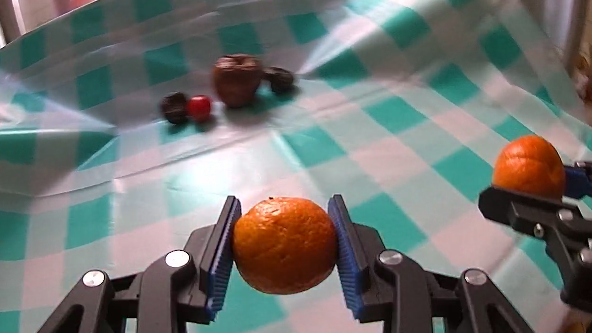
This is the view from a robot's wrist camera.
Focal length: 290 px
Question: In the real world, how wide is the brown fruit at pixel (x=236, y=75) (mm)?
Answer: 58 millimetres

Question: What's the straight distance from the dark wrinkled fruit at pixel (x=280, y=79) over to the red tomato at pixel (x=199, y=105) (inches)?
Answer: 4.3 inches

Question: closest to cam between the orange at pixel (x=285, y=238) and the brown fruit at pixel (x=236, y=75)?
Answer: the orange

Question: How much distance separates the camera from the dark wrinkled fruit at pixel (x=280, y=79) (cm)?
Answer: 36.9 centimetres

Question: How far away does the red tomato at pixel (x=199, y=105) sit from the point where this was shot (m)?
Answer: 0.329 metres

